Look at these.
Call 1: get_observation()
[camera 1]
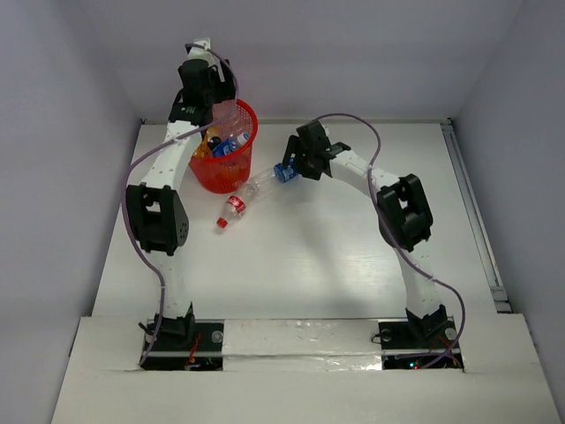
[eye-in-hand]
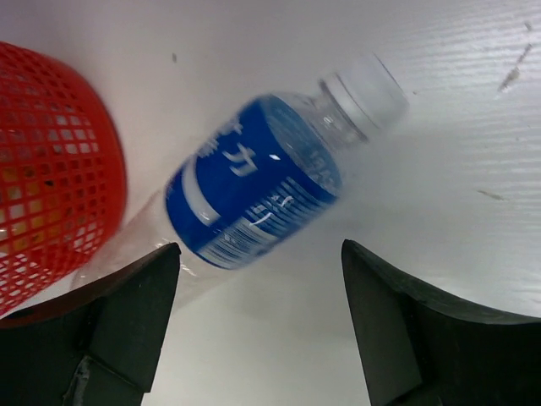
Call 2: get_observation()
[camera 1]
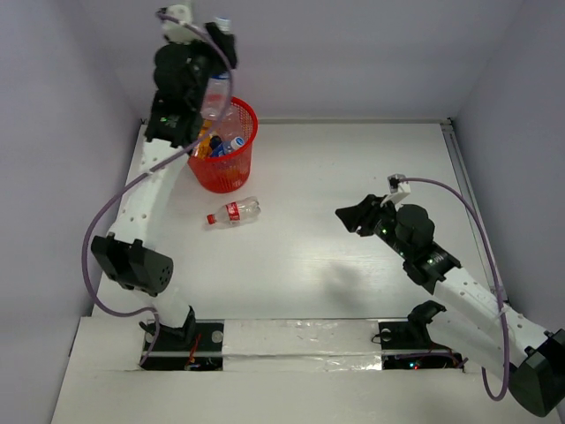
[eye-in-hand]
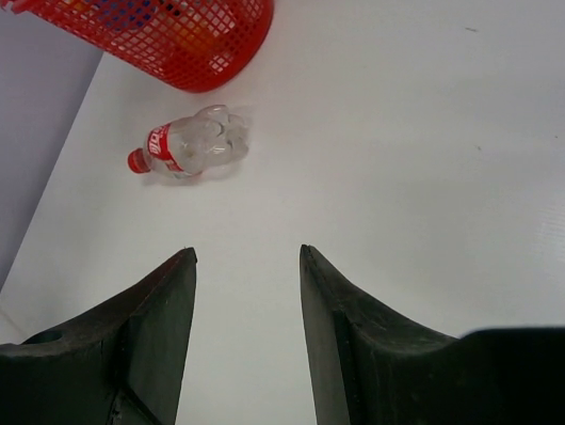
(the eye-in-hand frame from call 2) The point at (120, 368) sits 67 millimeters from the camera.
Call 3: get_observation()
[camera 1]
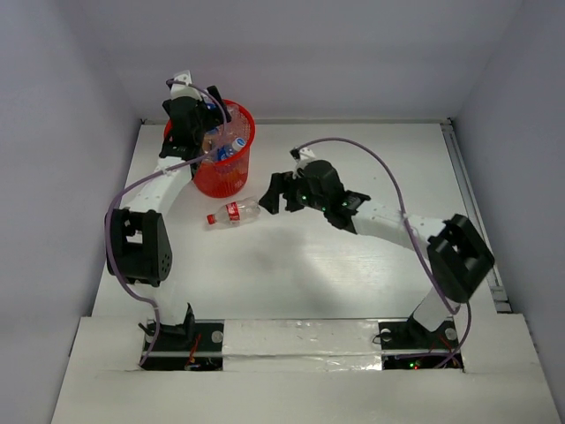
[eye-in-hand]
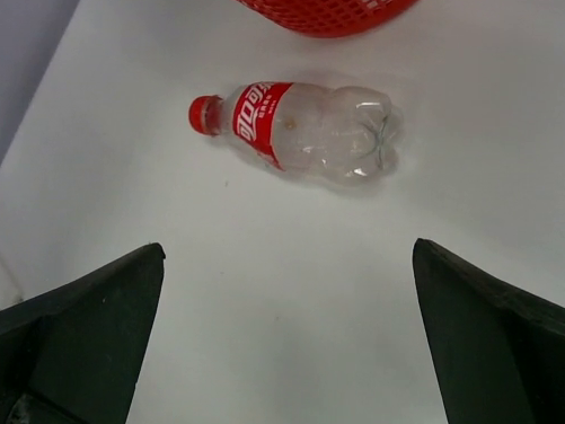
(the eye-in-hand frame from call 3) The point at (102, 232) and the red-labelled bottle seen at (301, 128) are 264 millimeters apart.
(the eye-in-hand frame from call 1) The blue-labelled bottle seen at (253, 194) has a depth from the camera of 134 millimeters.
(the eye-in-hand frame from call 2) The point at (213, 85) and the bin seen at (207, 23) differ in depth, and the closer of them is the bin seen at (207, 23).
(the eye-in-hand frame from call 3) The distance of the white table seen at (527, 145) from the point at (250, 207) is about 200 millimeters.
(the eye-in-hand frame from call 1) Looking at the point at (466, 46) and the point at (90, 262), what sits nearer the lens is the point at (466, 46).
